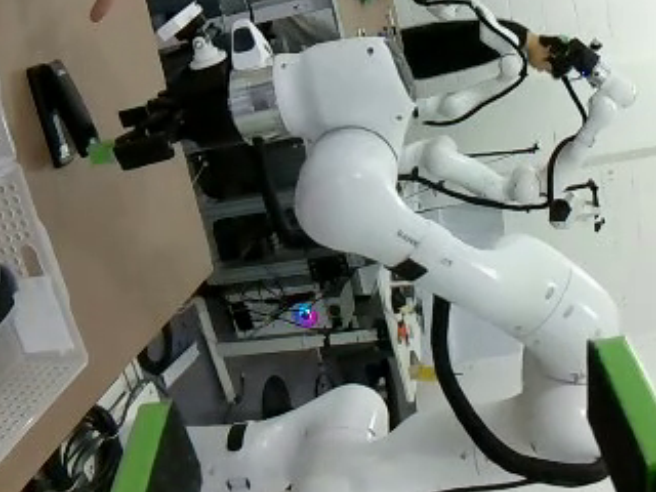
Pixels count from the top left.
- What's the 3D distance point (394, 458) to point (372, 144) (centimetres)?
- 42.1 centimetres
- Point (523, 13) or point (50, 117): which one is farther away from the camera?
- point (523, 13)
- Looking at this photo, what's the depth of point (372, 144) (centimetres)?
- 70.2 centimetres
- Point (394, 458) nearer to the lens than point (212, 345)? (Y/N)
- Y
